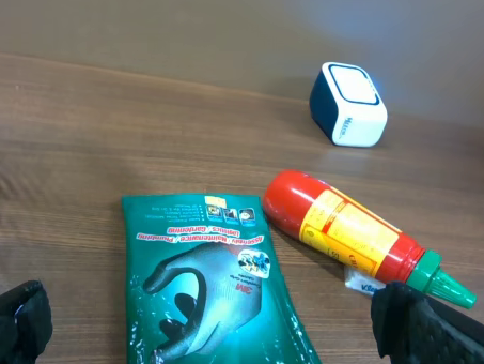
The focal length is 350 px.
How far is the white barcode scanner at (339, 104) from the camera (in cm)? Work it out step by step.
Actual size ≈ 11.0 cm
Edges: (310, 104), (383, 104)
Apparent size = 383 - 310 = 73 px
Distance = focal length × actual size / apparent size = 350 × 11.0 / 73 = 52.7 cm
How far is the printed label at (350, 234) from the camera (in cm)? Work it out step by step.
Actual size ≈ 7.2 cm
Edges: (310, 209), (385, 256)
Apparent size = √((385 - 310)² + (256 - 209)²) = 89 px
Distance = focal length × actual size / apparent size = 350 × 7.2 / 89 = 28.3 cm
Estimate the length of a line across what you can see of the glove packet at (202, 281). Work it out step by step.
Actual size ≈ 12.6 cm
Edges: (126, 284), (283, 279)
Apparent size = √((283 - 126)² + (284 - 279)²) = 157 px
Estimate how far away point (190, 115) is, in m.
0.51
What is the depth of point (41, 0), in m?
0.51
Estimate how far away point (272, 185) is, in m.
0.35
